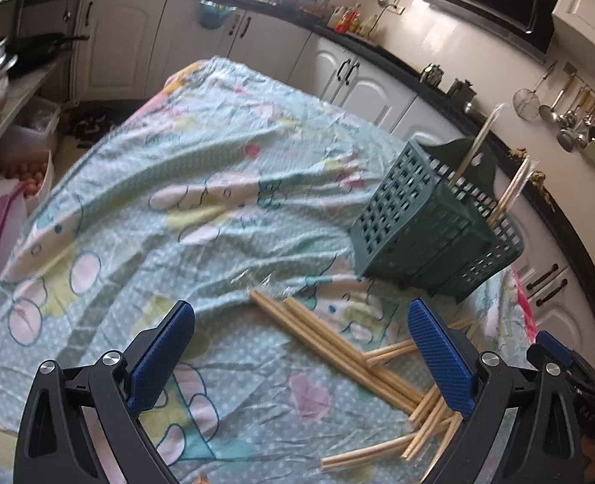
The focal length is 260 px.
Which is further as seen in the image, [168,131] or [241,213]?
[168,131]

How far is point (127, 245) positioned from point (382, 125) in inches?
40.23

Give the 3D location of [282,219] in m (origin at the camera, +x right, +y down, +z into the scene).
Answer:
(-0.014, -0.021, 0.251)

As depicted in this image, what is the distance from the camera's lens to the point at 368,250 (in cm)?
24.3

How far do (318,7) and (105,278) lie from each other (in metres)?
2.058

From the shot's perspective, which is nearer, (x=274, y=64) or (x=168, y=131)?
(x=168, y=131)

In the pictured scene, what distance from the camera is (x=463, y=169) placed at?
0.221 meters

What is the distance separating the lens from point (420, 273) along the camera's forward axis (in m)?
0.249

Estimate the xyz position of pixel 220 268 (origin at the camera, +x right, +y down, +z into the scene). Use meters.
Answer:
(-0.057, 0.020, 0.189)

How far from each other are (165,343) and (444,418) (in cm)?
22.7

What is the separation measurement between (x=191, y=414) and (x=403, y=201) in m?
0.218

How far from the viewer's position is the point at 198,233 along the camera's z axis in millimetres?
199

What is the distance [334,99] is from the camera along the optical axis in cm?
113.1

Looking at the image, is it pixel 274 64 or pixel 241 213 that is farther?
pixel 274 64

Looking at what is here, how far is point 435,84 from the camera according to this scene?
1.007 metres

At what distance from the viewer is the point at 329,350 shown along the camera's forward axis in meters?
0.180

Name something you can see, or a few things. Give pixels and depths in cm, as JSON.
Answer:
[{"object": "dark green utensil basket", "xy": [421, 234], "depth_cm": 20.5}, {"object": "loose wrapped chopsticks", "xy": [340, 346], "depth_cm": 18.5}]

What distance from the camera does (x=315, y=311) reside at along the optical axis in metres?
0.200
